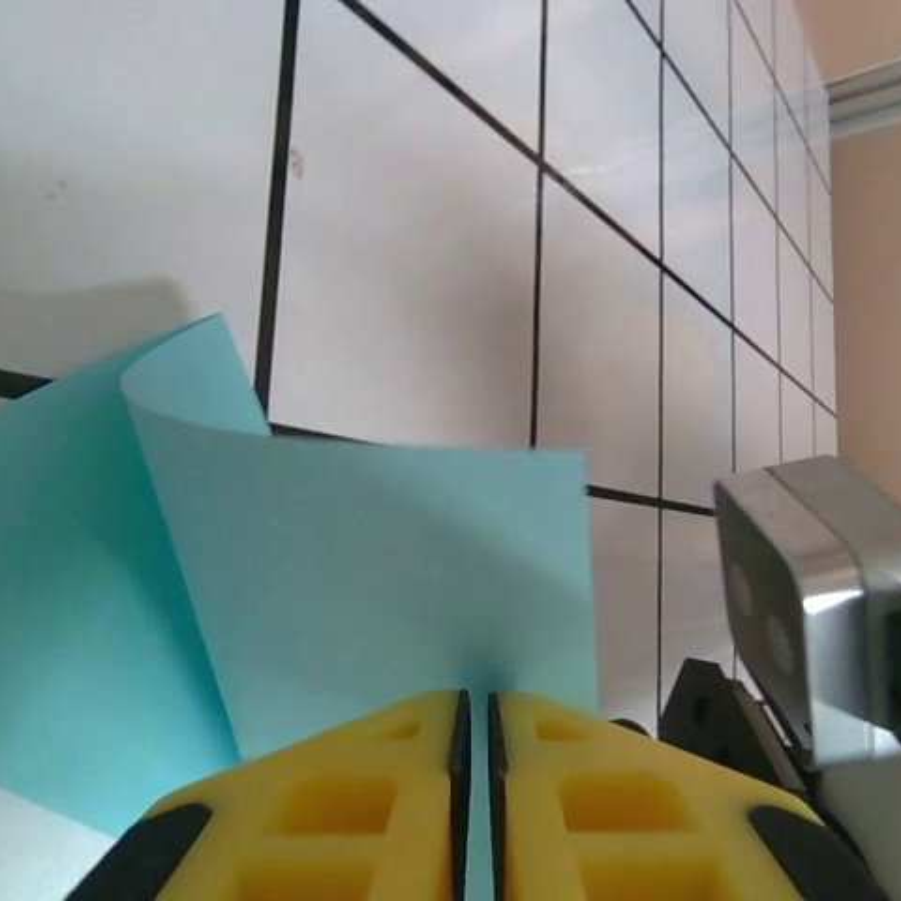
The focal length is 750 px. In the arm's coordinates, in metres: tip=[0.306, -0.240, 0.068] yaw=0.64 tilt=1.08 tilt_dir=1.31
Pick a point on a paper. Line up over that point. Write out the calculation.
Paper: pixel (121, 515)
Going straight down, the gripper lands at: (270, 689)
Offset right in the picture: about -0.017 m
Offset up in the picture: about 0.027 m
Picture right, in the arm's axes = (cos(yaw), sin(yaw)) = (cos(0.64), sin(0.64)) = (0.802, 0.597)
Picture up, in the arm's axes = (-sin(yaw), cos(yaw)) = (-0.597, 0.802)
Move = offset right * picture right + offset up * picture up = -0.017 * (0.802, 0.597) + 0.027 * (-0.597, 0.802) = (-0.030, 0.012) m
Target = tip + move = (0.306, -0.240) + (-0.030, 0.012) = (0.276, -0.228) m
Length of the move = sqrt((-0.030)^2 + 0.012^2) = 0.032 m
Lined up already (within 0.02 m)? 0.032 >= 0.02, so no
